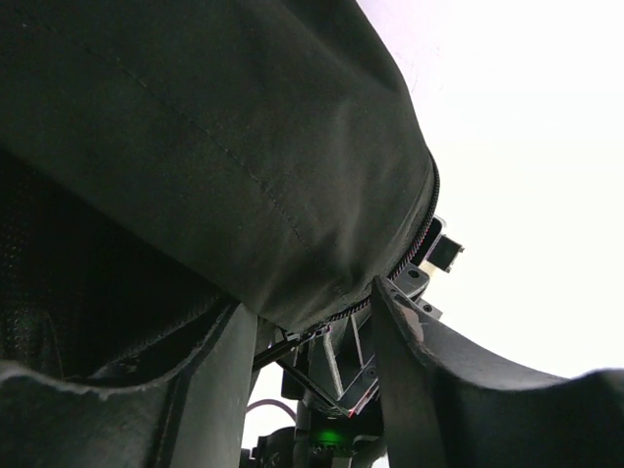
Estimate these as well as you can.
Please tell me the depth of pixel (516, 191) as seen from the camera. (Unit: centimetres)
approx. 70.5 centimetres

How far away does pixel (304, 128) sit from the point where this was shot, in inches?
approx. 4.5 inches

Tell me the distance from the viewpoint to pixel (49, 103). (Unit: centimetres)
approx. 7.9 centimetres

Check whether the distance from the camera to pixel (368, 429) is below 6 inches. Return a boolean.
false

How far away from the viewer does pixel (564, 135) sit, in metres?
approx. 0.700 metres

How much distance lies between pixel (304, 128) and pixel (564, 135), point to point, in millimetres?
approx. 737 millimetres

